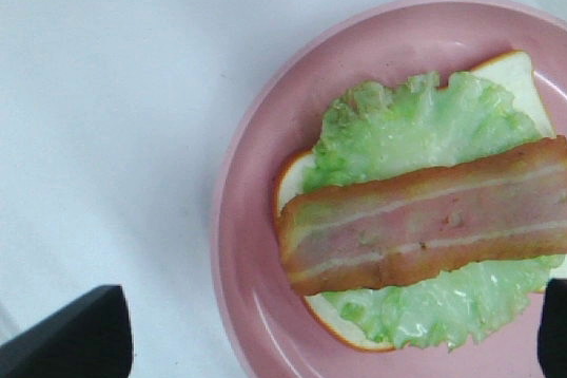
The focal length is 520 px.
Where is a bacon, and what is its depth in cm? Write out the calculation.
Position in the image: (525, 202)
Edge pixels: (433, 167), (453, 268)
Span in the image = √((453 - 433)² + (268 - 167)²) = 103 px
True span ≈ 4.3 cm
Distance from the camera = focal length · true span / span in the image = 520 · 4.3 / 103 = 21.7 cm
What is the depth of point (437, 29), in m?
0.230
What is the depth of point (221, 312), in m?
0.208
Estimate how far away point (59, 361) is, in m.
0.091
